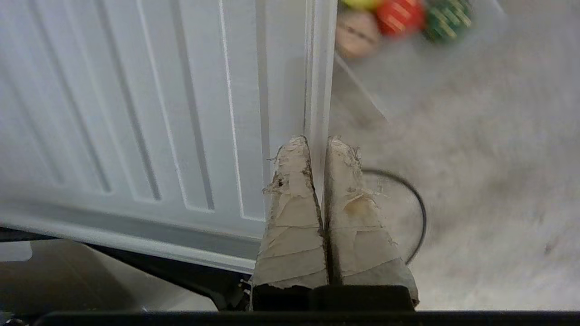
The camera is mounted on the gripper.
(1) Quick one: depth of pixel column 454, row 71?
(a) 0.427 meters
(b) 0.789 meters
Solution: a
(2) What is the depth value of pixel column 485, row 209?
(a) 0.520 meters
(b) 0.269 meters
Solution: a
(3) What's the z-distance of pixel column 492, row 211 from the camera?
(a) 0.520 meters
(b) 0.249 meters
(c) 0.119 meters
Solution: a
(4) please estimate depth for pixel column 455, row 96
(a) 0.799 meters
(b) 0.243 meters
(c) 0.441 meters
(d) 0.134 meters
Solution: c
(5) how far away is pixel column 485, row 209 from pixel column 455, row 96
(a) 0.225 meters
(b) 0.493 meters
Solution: a
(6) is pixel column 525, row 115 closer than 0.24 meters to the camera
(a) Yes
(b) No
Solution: b
